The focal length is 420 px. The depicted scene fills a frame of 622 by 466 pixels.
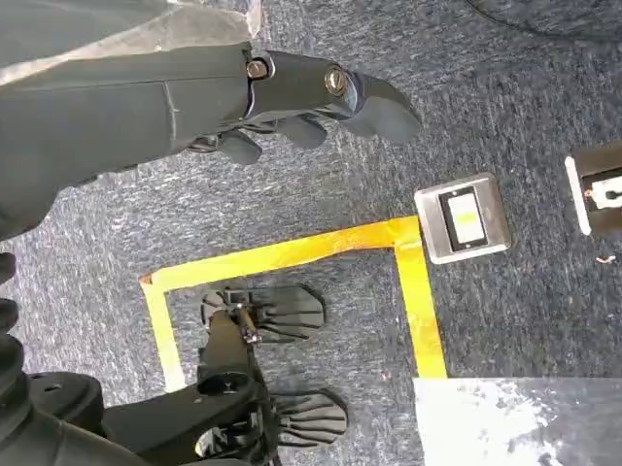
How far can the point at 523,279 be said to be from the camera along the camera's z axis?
63.1cm

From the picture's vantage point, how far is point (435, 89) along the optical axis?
63.7 centimetres

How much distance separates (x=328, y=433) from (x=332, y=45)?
2.137 feet

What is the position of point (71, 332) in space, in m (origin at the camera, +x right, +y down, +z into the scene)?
(-0.527, 0.219, 0.903)

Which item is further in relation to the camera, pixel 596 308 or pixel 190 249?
pixel 190 249

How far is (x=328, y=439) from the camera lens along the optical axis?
0.735 meters

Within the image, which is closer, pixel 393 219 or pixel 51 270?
pixel 393 219

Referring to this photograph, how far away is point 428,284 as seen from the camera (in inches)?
26.37

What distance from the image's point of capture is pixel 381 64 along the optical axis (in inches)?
25.79

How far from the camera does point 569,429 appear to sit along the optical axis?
2.079ft

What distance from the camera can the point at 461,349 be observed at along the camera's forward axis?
26.20 inches

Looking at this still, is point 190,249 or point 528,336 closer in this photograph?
point 528,336

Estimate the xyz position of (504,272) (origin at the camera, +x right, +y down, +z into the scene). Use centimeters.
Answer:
(28.7, 5.9, 63.7)

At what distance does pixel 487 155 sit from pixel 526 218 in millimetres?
107

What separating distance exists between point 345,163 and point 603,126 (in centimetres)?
35.7

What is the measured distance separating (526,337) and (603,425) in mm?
162

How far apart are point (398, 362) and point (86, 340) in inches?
26.01

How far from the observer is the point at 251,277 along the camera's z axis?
75.6 centimetres

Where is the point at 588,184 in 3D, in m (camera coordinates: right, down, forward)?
(0.382, -0.066, 0.594)

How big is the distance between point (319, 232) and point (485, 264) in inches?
10.30

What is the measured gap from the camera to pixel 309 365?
74.2cm
